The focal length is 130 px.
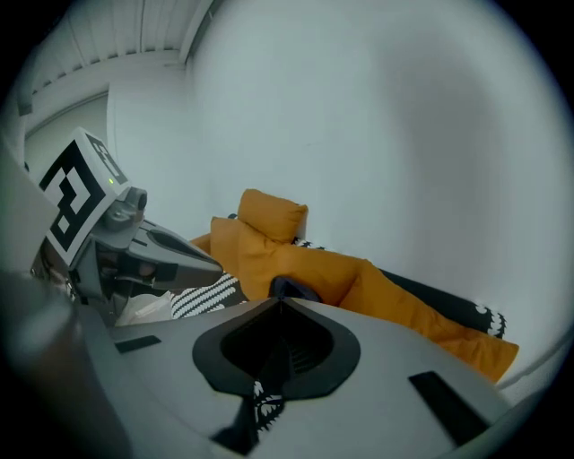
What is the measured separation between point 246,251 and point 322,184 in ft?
1.32

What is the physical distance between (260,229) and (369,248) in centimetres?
43.0

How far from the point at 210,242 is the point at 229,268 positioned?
0.31m

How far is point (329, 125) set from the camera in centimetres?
35.1

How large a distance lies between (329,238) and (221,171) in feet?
3.12

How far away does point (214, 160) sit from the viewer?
98.2 cm

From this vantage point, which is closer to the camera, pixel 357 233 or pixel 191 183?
pixel 357 233

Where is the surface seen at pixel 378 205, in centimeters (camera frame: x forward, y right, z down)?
(34.0, 25.8, -6.4)

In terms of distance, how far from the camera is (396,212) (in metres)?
0.31

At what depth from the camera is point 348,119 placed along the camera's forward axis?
0.31 meters

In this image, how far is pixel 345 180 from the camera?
0.39 metres

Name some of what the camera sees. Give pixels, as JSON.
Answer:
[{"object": "backpack", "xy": [293, 290]}]

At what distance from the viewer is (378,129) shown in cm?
26.6

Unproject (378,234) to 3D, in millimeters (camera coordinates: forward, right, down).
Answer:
(363, 273, 19)

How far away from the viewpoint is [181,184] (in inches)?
50.72

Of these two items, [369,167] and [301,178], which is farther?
[301,178]

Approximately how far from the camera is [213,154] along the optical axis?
38.86 inches

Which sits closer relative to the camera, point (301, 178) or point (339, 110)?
point (339, 110)
